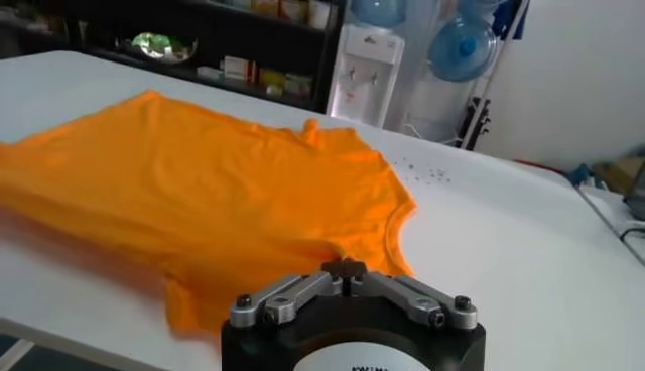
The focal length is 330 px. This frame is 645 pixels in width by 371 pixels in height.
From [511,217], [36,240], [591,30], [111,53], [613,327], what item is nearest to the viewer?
[36,240]

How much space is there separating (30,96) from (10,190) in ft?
1.023

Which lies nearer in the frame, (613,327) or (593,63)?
(613,327)

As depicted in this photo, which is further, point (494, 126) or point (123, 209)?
point (494, 126)

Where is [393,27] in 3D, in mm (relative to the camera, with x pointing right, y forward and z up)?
(320, 1565, 757)

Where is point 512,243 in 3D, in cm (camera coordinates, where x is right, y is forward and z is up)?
(26.3, 46.4, -8.0)

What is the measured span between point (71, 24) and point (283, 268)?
211.6cm

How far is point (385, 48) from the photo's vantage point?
1.487m

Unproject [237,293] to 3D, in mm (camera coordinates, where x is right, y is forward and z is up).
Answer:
(-84, 309, -100)

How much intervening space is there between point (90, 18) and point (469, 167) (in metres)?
2.461

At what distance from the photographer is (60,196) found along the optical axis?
0.376m

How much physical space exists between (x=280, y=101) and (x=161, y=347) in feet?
5.363

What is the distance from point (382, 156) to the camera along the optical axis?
0.611 meters

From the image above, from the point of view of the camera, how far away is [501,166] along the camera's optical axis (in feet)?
2.261

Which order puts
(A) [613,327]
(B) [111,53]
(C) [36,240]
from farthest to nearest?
(B) [111,53] → (A) [613,327] → (C) [36,240]

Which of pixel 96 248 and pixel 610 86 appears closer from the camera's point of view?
pixel 96 248

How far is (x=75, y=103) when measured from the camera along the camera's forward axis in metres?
0.580

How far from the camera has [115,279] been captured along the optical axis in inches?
11.91

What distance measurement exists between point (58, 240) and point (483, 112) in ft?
6.338

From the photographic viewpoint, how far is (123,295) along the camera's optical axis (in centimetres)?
29.1

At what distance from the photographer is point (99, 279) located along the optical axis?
299 millimetres

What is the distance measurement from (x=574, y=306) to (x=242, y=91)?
69.43 inches

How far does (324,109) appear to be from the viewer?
1773 millimetres
